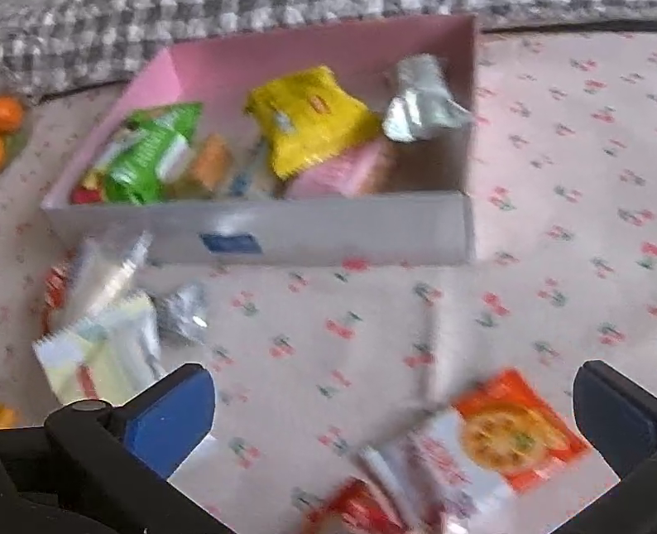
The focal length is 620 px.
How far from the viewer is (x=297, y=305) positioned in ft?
1.005

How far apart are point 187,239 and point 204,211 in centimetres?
2.7

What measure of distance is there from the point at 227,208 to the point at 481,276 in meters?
0.129

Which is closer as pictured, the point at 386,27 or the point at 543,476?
the point at 543,476

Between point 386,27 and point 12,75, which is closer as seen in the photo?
point 386,27

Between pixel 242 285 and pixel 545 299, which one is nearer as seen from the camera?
pixel 545 299

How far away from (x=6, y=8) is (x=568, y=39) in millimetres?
690

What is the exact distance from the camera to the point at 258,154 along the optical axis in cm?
36.3

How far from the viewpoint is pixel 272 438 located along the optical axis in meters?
0.258

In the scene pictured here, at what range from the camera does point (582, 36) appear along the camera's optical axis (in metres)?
0.402

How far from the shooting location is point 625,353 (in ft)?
0.793

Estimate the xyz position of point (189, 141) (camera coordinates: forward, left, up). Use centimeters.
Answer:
(40.1, 9.4, 8.3)

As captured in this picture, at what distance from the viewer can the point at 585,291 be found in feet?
0.885

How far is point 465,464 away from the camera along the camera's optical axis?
21.9 cm

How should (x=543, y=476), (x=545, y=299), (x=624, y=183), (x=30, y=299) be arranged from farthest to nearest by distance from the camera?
1. (x=30, y=299)
2. (x=624, y=183)
3. (x=545, y=299)
4. (x=543, y=476)

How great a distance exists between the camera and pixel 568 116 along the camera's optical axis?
1.183ft

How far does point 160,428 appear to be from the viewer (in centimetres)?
10.1

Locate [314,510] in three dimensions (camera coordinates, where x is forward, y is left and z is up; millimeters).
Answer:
(231, 7, -96)

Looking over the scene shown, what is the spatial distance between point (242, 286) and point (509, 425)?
0.158 metres

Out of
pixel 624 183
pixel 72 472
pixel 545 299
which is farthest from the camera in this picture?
pixel 624 183

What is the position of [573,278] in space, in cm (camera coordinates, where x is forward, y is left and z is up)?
(27.7, -11.5, -0.7)

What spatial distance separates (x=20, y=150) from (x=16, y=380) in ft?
0.888

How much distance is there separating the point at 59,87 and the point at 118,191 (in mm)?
254
